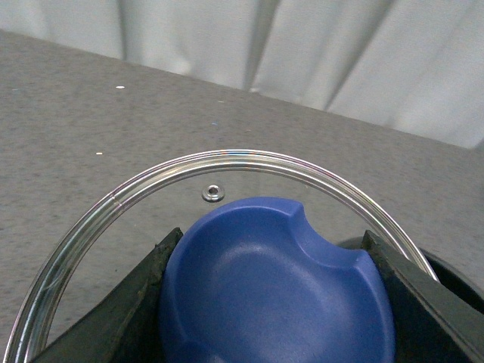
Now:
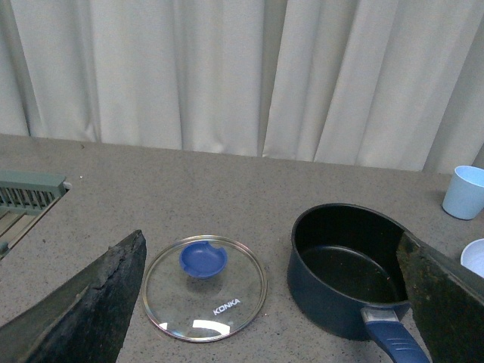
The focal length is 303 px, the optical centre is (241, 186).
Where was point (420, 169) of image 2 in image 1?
[472, 144]
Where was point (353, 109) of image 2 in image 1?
[418, 36]
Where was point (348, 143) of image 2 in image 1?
[387, 92]
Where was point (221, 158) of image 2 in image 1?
[184, 85]
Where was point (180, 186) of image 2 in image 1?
[102, 130]
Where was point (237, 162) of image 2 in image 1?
[209, 95]
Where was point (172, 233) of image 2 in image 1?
[62, 233]
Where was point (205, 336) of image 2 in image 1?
out of view
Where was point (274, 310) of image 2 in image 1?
out of view
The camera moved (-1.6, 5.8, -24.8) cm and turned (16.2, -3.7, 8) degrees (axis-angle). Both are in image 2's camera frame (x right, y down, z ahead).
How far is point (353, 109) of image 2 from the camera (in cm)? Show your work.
In image 1: (418, 36)
Lens distortion: small
Corrected for the turn = (418, 36) rotated by (-16.2, 3.7, -8) degrees = (410, 106)
Parallax in x = 410 - 353 = 57 px
Pixels from centre = 410 - 241 = 169 px
Depth = (focal length * move right - pixels from centre * move ahead) / parallax = (303 * (-1.6) - 169 * (-24.8)) / 57 = (-484.8 - (-4191.2)) / 57 = 3706.4 / 57 = 65.0 cm
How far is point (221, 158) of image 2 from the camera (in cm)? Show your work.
In image 1: (184, 85)
Lens distortion: small
Corrected for the turn = (184, 85) rotated by (-16.2, 3.7, -8) degrees = (199, 181)
Parallax in y = 181 - 158 = 23 px
Pixels from centre = 181 - 186 = -5 px
Depth = (focal length * move down - pixels from centre * move ahead) / parallax = (303 * 5.8 - (-5) * (-24.8)) / 23 = (1757.4 - 124) / 23 = 1633.4 / 23 = 71.0 cm
